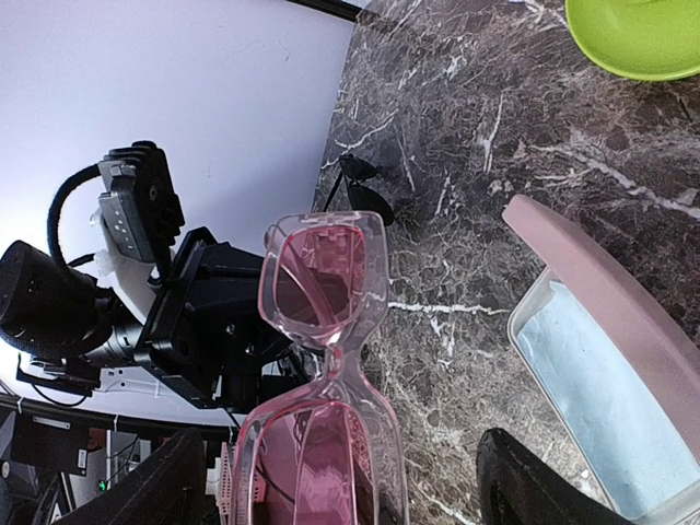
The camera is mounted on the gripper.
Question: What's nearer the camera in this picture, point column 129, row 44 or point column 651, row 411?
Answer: point column 651, row 411

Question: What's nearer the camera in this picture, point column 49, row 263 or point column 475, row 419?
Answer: point column 49, row 263

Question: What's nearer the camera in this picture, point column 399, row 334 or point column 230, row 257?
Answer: point column 230, row 257

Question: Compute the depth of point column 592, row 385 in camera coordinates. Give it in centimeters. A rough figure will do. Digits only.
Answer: 17

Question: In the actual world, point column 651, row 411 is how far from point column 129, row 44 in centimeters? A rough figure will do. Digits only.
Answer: 90

